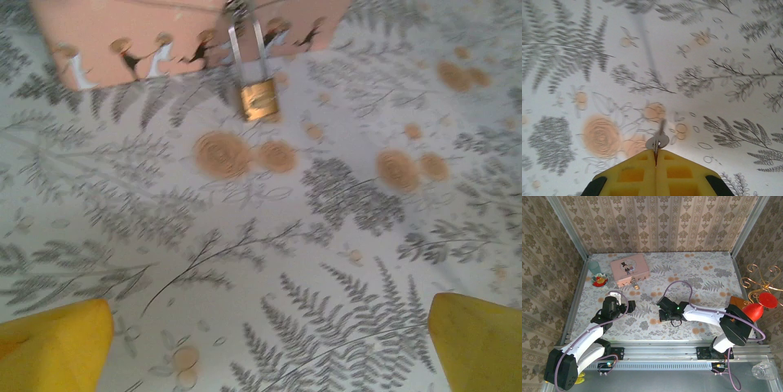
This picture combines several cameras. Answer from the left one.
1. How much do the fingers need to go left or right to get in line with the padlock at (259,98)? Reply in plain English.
With respect to the gripper tips, the lateral displacement of the padlock at (259,98) is 0.006m left.
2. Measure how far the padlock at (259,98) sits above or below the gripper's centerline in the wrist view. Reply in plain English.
The gripper-frame vertical offset from the gripper line to the padlock at (259,98) comes out to 0.035m up.
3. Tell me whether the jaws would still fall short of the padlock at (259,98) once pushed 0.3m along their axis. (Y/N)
N
